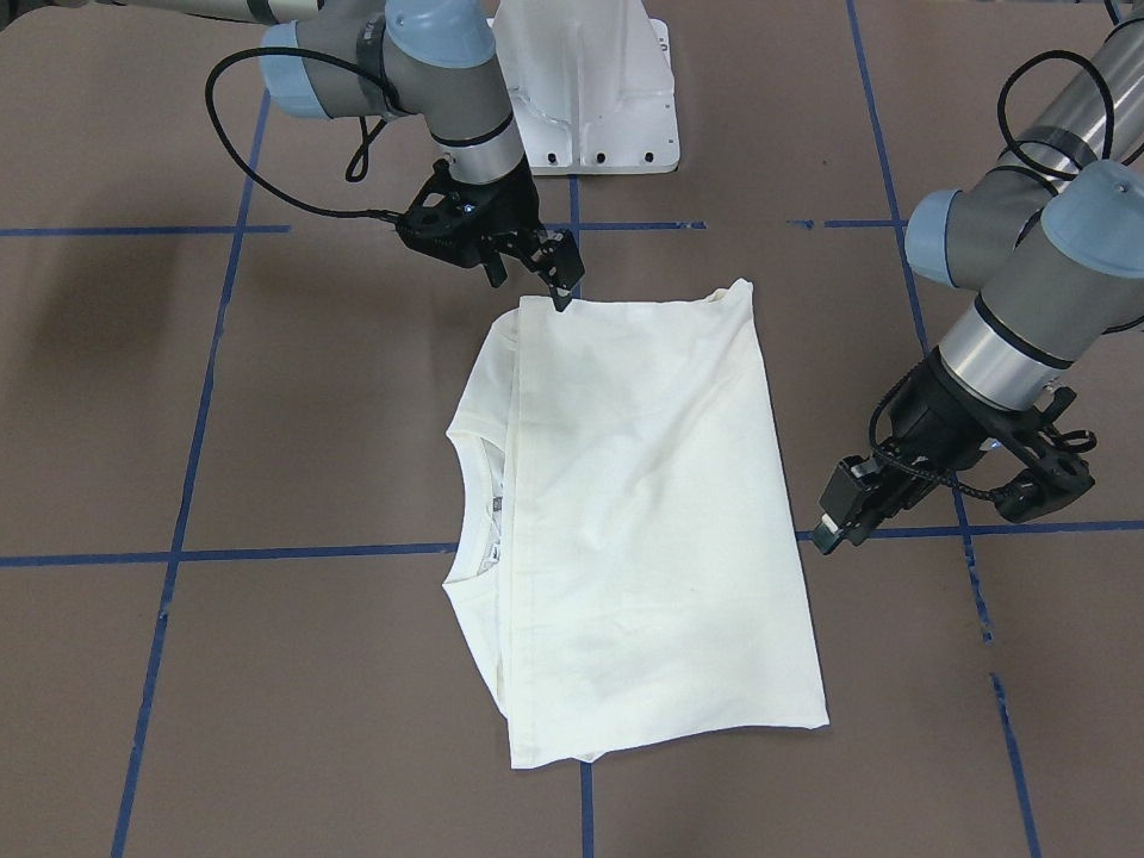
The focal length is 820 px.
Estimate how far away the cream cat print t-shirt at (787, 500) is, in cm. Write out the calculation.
Edge pixels: (746, 279), (828, 722)
Actual size ≈ 47.3 cm
Apparent size = sqrt((828 - 746)^2 + (722 - 279)^2) = 451 px
Distance from the camera = focal length * actual size / apparent size = 820 * 47.3 / 451 = 86.0 cm
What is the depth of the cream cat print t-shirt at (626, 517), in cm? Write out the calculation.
Edge pixels: (461, 544), (791, 490)
Actual size ≈ 34.1 cm
Apparent size = sqrt((791 - 461)^2 + (544 - 490)^2) = 334 px
Distance from the camera = focal length * actual size / apparent size = 820 * 34.1 / 334 = 83.7 cm
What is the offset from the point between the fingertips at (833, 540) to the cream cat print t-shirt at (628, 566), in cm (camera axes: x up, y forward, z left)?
-4.3, 13.7, 17.0
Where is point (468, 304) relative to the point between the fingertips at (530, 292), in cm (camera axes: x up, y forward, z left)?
-0.4, 5.7, 7.9
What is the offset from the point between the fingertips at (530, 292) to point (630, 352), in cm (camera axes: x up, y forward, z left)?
-6.3, 1.1, -10.8
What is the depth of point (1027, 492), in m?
0.507
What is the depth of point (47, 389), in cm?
88.0
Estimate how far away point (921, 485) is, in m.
0.621
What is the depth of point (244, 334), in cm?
91.7
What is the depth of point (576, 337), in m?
0.919
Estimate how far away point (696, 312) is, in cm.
92.8
